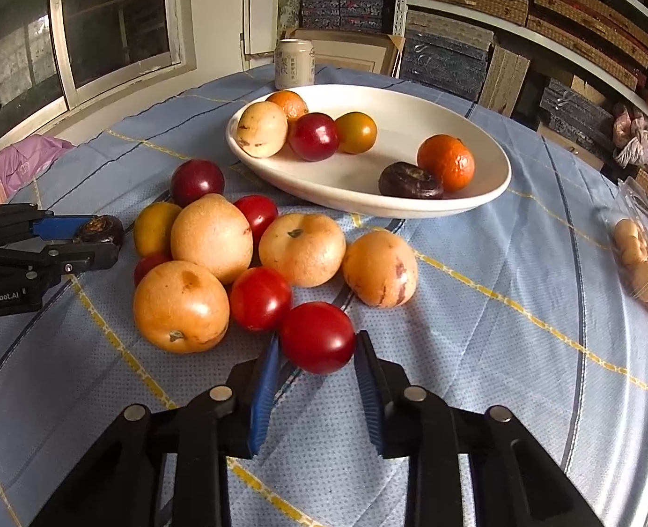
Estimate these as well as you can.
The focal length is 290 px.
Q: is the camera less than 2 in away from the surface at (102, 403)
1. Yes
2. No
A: 2. No
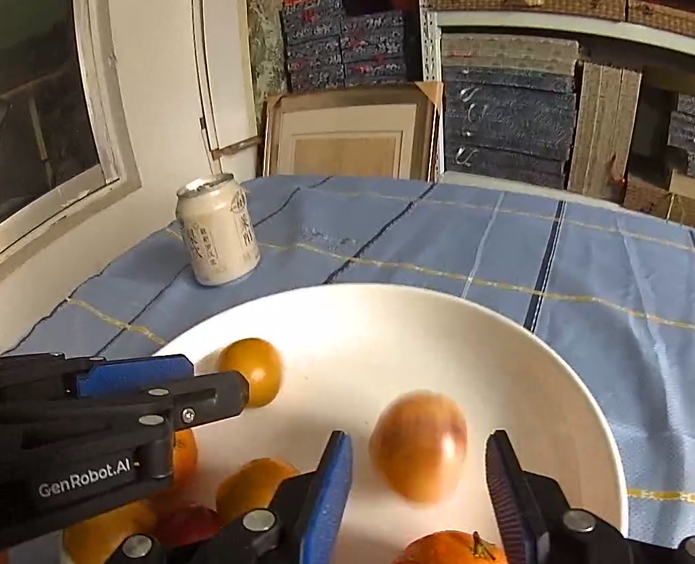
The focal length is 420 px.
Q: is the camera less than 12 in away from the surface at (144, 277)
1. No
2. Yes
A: 1. No
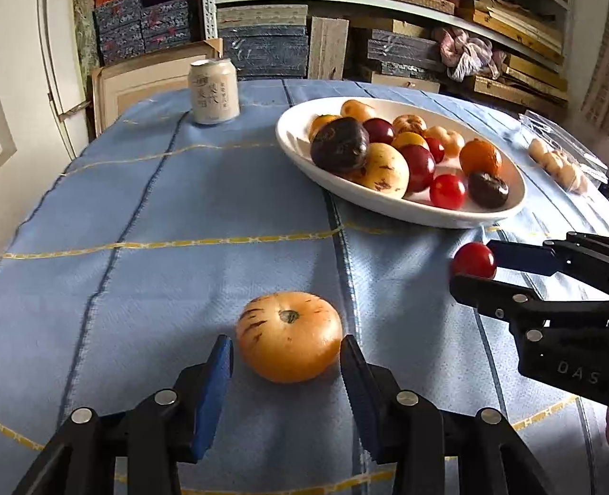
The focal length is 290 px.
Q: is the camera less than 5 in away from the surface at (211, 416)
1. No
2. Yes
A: 2. Yes
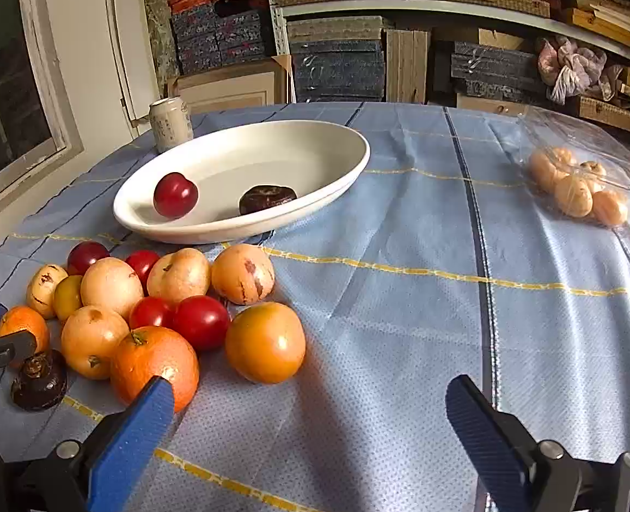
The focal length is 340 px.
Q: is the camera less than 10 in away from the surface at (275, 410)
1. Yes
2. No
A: 1. Yes
